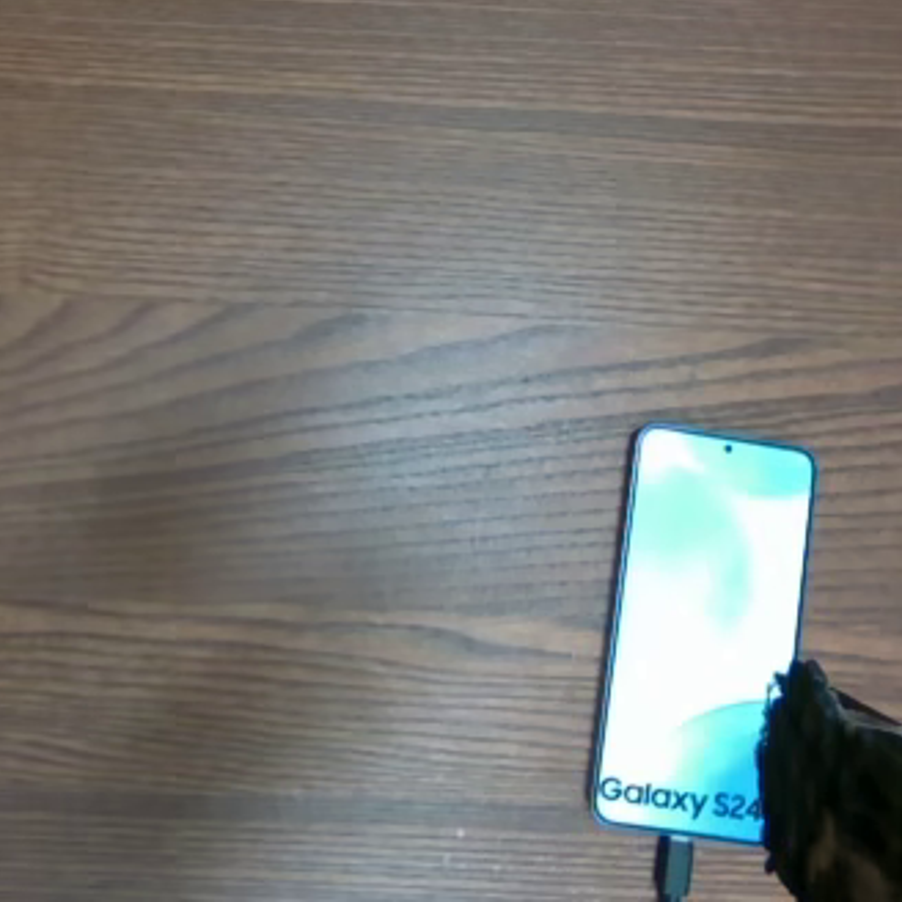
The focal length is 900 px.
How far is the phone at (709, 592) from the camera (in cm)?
35.2
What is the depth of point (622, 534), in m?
0.363
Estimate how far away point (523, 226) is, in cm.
37.5
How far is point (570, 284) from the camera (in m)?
0.374
